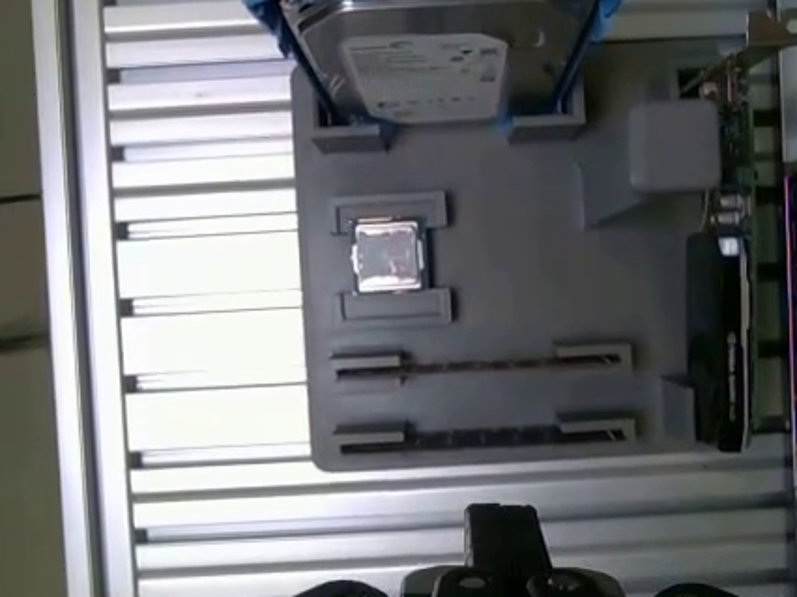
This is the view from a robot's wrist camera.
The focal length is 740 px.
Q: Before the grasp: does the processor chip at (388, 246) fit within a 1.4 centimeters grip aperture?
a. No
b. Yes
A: a.
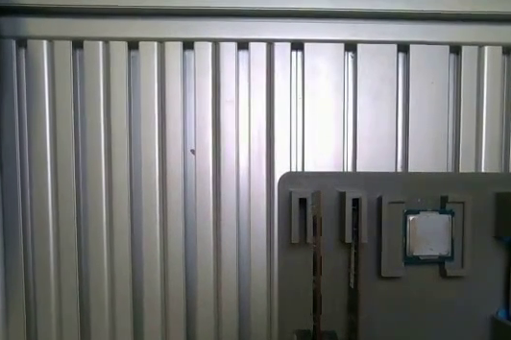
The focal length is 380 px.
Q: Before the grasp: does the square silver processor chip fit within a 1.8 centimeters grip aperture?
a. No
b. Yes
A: a.
